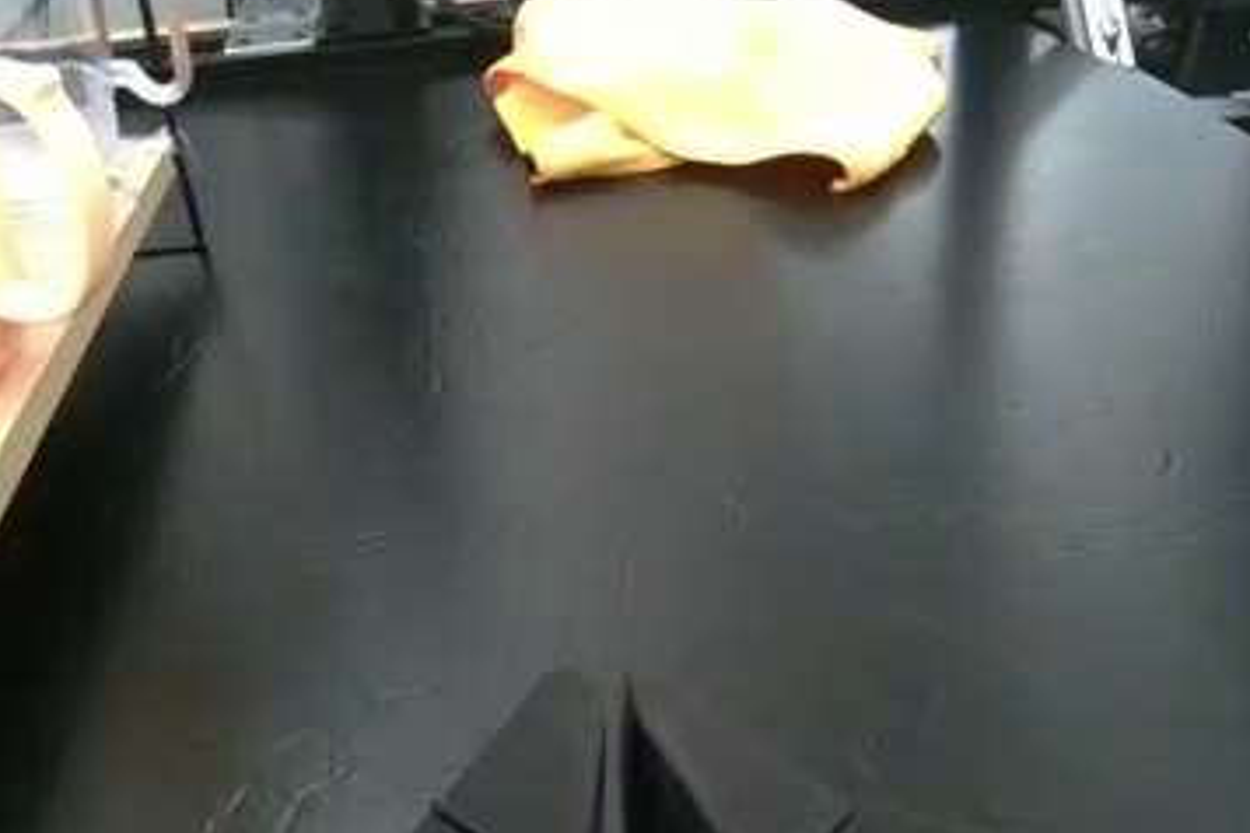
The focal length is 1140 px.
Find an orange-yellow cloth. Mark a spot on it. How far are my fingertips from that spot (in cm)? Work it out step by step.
Where the fingertips would meet: pixel (611, 728), depth ≈ 11.0 cm
Orange-yellow cloth: pixel (663, 68), depth ≈ 47.4 cm
Ahead = object depth - fingertip depth = 47.4 - 11.0 = 36.4 cm
Right of the fingertips ≈ 5.6 cm
Down from the fingertips ≈ -21.3 cm
Total distance = sqrt(ahead^2 + right^2 + down^2) = sqrt(36.4^2 + 5.6^2 + (-21.3)^2) = 42.5 cm
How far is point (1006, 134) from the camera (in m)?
0.474
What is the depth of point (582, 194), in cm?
45.8
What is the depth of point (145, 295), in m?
0.412
